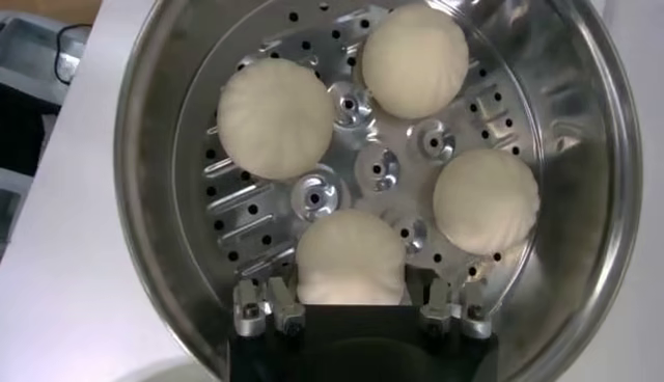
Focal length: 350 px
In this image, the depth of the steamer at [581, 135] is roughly 22.1 cm.
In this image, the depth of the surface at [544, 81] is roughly 24.1 cm.
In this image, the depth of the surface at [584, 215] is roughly 21.1 cm.
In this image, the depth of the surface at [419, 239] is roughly 25.6 cm.
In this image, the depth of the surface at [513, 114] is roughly 26.2 cm.
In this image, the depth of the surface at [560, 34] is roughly 22.0 cm.
